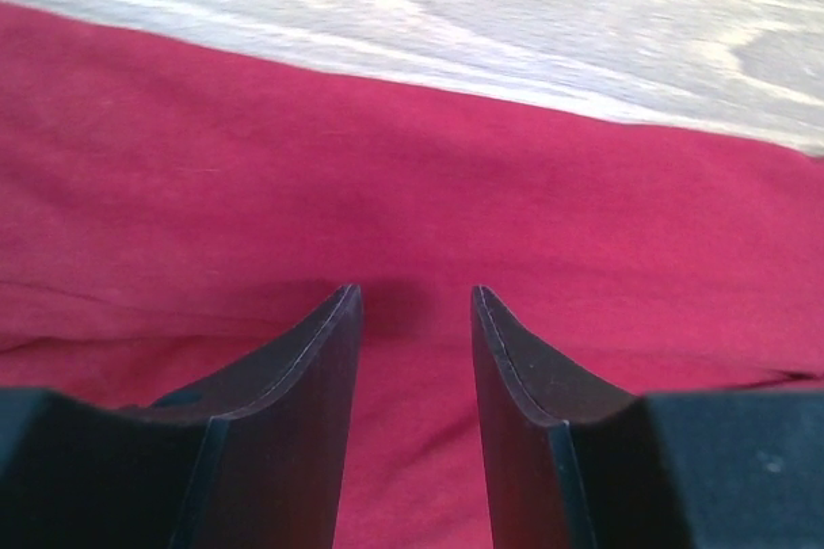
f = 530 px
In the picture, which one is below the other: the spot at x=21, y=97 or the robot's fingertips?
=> The robot's fingertips.
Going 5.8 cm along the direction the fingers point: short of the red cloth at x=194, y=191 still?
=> No.
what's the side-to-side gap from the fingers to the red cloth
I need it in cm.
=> 6.8 cm left.
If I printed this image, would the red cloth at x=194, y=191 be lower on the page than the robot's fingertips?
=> No.
